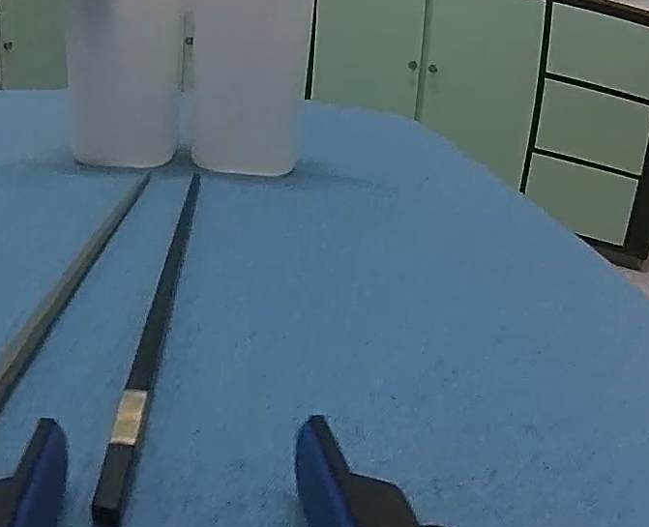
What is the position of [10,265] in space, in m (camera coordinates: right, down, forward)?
(-0.122, 0.000, 0.209)

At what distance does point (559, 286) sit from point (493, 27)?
1609 mm

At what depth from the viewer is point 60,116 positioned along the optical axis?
475 mm

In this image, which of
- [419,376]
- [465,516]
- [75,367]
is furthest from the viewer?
[419,376]

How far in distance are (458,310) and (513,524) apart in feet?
0.35

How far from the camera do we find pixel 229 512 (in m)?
0.12

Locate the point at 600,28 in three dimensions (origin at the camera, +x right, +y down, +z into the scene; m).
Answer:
(0.857, -0.679, 1.539)

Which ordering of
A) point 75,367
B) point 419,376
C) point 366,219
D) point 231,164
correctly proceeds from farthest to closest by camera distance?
1. point 231,164
2. point 366,219
3. point 419,376
4. point 75,367

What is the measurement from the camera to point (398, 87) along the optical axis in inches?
70.91

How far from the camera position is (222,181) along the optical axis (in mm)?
338

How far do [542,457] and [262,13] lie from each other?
268 millimetres

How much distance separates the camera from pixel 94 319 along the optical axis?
0.18 meters

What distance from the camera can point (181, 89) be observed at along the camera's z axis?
0.34m

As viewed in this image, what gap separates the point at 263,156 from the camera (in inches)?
13.79

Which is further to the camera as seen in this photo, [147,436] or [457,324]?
[457,324]

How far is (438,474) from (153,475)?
0.229 ft

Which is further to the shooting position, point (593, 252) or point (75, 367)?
point (593, 252)

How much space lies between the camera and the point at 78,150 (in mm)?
337

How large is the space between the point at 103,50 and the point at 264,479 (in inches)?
10.74

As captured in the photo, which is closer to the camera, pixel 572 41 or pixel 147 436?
pixel 147 436

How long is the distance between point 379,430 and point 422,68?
1751 millimetres

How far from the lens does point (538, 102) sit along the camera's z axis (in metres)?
1.69

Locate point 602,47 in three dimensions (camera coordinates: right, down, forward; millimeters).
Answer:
(863, -626, 1561)
